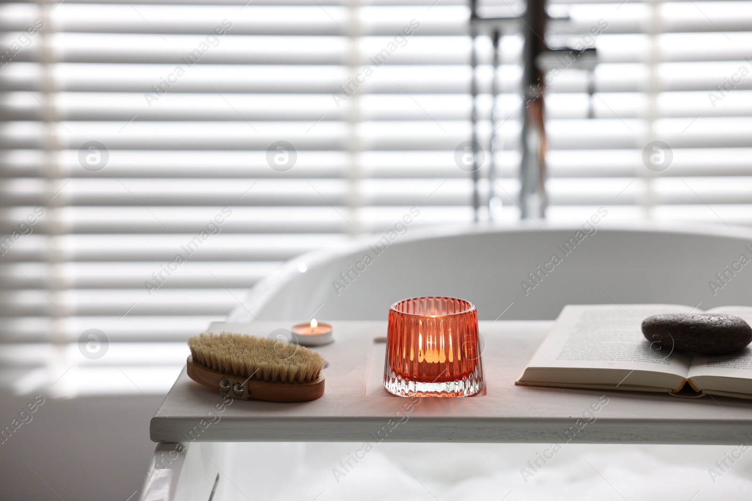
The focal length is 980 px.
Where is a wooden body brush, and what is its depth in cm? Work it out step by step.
Location: (255, 367)
Opposite edges: (188, 357), (323, 379)
Apparent size = √((323 − 188)² + (379 − 357)²) = 137 px
Physical size ≈ 11.4 cm
Depth = focal length × physical size / apparent size = 980 × 11.4 / 137 = 81.5 cm
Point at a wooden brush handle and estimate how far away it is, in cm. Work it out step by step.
Location: (255, 385)
Opposite edges: (189, 376), (321, 394)
Apparent size = √((321 − 189)² + (394 − 376)²) = 133 px
Physical size ≈ 11.0 cm
Depth = focal length × physical size / apparent size = 980 × 11.0 / 133 = 81.1 cm
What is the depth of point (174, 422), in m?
0.772
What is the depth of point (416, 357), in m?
0.813
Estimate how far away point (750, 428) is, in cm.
75.5
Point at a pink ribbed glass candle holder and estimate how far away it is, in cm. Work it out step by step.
Location: (433, 349)
Opposite edges: (429, 296), (436, 396)
Apparent size = √((436 − 429)² + (396 − 296)²) = 100 px
Physical size ≈ 8.3 cm
Depth = focal length × physical size / apparent size = 980 × 8.3 / 100 = 81.3 cm
